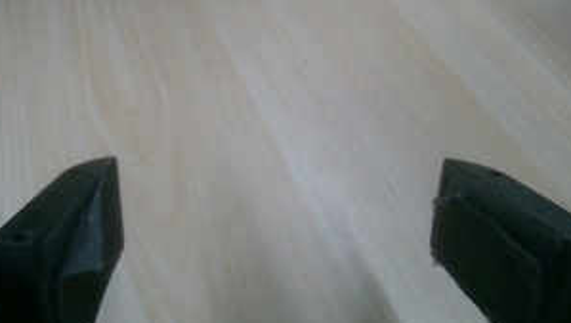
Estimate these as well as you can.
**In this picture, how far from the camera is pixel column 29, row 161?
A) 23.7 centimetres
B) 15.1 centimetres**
B)

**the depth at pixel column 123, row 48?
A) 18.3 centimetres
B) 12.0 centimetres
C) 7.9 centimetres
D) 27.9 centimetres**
A)

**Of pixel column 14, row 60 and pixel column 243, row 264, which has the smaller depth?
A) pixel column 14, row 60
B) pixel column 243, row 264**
B)

